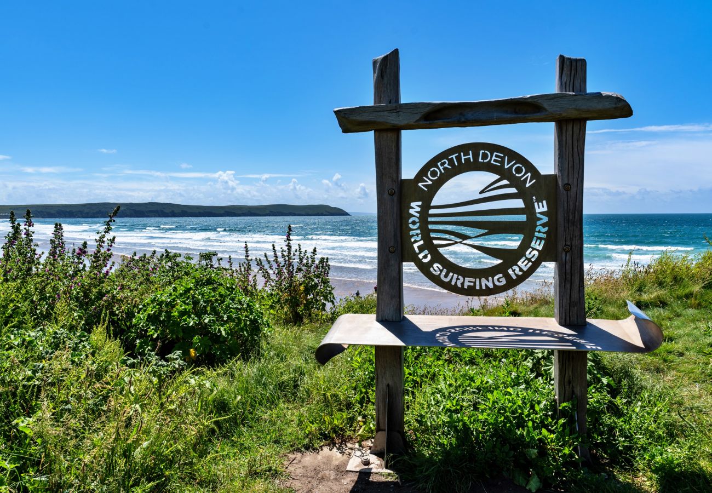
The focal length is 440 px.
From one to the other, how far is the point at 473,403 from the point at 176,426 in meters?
2.18

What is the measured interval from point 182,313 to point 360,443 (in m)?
2.22

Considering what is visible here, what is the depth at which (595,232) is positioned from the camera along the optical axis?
165ft

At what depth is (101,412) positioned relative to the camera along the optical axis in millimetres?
2980

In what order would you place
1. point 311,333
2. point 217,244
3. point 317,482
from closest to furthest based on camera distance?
1. point 317,482
2. point 311,333
3. point 217,244

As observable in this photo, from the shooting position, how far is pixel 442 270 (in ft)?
10.9

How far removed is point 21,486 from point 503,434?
9.72 feet

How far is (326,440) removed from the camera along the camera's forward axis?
3.57 m

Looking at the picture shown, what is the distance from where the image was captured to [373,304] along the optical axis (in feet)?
23.7

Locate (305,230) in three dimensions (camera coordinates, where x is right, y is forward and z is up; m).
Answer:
(-6.61, 57.41, 2.04)

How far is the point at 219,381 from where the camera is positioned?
3998mm

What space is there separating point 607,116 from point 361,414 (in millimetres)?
2971

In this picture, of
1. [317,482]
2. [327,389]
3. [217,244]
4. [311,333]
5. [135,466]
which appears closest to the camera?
[135,466]

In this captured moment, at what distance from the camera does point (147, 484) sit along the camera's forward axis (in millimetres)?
2527

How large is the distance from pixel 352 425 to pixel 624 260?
23.8 meters

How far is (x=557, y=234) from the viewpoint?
10.4ft

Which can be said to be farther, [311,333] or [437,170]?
[311,333]

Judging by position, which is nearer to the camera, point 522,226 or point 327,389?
point 522,226

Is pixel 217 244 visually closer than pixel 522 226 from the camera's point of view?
No

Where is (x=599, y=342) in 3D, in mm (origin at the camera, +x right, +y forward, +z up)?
(1616, 2920, -638)

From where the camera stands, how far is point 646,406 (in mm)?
3561

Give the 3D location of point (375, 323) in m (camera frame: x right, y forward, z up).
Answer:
(0.16, 3.41, -0.60)

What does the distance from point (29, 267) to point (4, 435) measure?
3.29 meters
